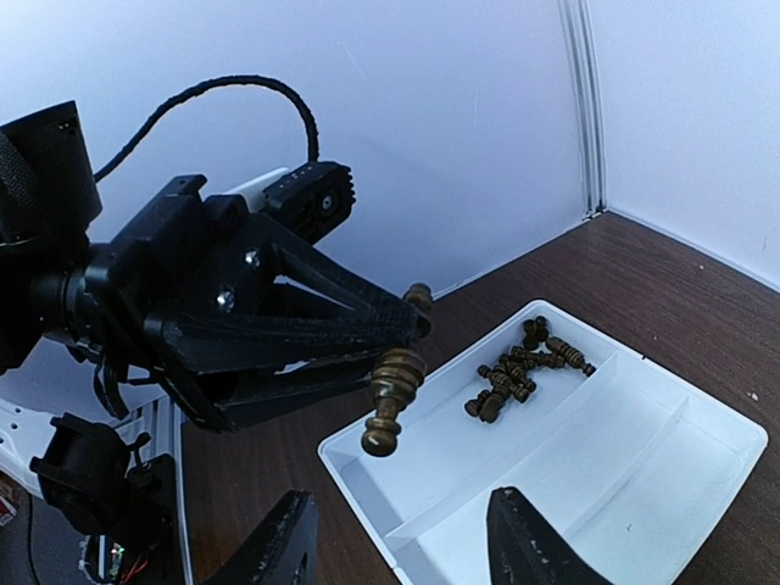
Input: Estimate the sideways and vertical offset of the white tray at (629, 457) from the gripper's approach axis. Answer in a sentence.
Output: It's 7.4 inches right and 6.0 inches down in the gripper's frame.
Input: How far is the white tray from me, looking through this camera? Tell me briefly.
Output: Approximately 11.1 inches.
